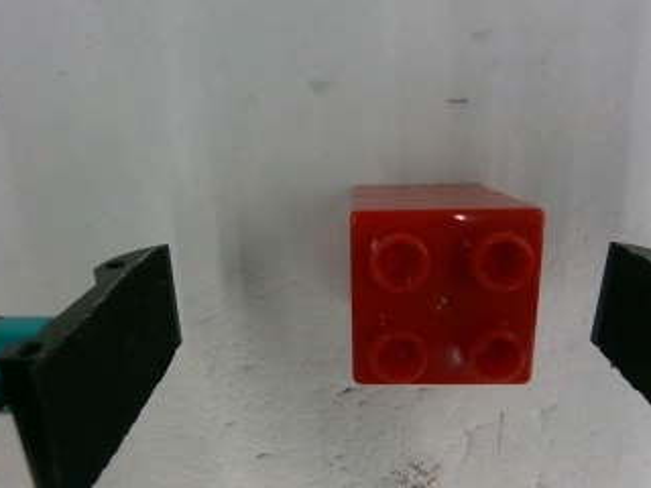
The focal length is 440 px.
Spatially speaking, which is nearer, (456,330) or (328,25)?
(456,330)

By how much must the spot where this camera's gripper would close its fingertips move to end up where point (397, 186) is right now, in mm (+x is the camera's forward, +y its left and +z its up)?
(-3, -6, 23)

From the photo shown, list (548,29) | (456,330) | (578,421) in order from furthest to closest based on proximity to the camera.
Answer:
1. (578,421)
2. (548,29)
3. (456,330)

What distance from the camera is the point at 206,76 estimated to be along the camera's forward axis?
4.20 inches

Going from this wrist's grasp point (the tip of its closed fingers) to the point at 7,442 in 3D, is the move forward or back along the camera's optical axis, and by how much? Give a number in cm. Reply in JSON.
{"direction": "forward", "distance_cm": 2.4}

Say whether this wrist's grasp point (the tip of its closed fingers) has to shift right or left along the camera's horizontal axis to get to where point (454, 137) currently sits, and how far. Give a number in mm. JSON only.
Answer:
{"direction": "right", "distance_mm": 19}

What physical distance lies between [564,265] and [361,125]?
0.062 meters

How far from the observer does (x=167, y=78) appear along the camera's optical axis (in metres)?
0.107

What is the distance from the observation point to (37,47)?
0.355 feet

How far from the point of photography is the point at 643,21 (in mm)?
97

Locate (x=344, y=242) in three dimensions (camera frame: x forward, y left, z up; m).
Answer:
(0.113, -0.005, 0.000)

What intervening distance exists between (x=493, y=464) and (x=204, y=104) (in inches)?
4.93

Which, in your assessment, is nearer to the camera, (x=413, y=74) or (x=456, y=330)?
(x=456, y=330)

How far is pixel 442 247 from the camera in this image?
0.070 metres

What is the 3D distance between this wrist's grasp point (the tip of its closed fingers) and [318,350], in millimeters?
26

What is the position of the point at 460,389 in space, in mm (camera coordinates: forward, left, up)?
(120, -37, -40)

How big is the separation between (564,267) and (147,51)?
116 millimetres

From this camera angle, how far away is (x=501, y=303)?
71 mm

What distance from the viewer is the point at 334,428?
0.411ft

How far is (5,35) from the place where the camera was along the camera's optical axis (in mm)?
108

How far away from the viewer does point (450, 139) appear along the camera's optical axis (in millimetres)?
106

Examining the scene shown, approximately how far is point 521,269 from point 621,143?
0.060 metres

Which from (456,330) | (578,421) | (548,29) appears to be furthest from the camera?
(578,421)

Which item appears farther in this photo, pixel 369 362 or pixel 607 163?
pixel 607 163

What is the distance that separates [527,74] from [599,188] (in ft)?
0.108

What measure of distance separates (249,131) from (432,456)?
10.3 centimetres

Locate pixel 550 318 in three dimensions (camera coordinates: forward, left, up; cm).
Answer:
(11.4, -5.9, -1.9)
